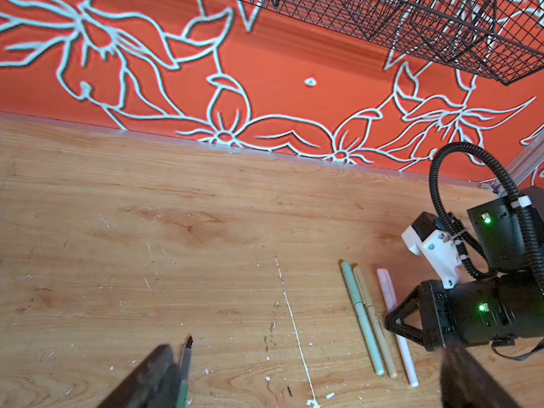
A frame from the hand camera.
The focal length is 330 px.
- side offset from the fingertips to the pale pink pen at <386, 283>: 4.9 inches to the right.
- lateral correction for the light green pen at <343, 264>: Right.
- forward gripper travel left to the pale pink pen at <386, 283>: 11.9 inches.
